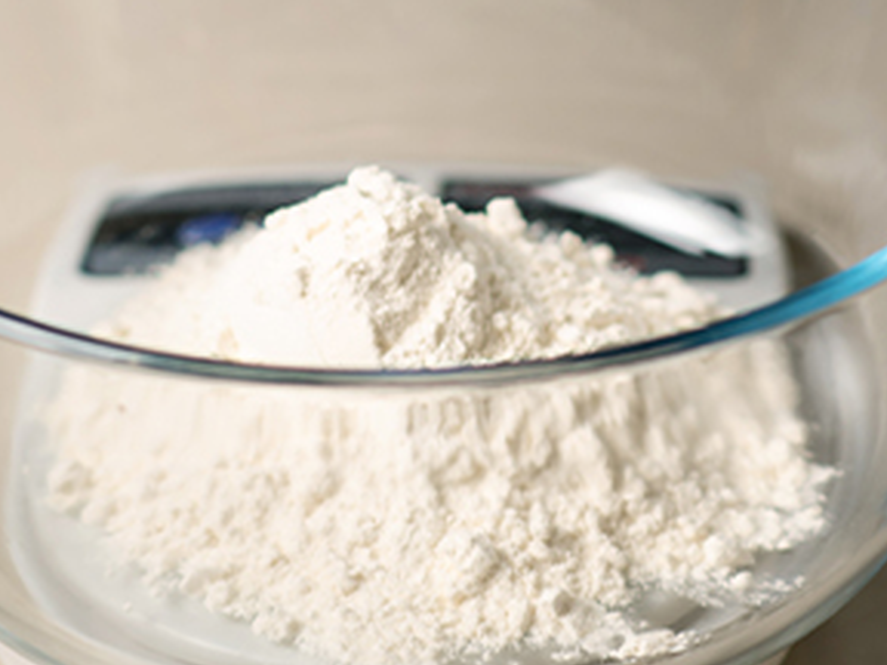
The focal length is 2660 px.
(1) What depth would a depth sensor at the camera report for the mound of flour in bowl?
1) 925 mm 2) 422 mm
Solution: 2
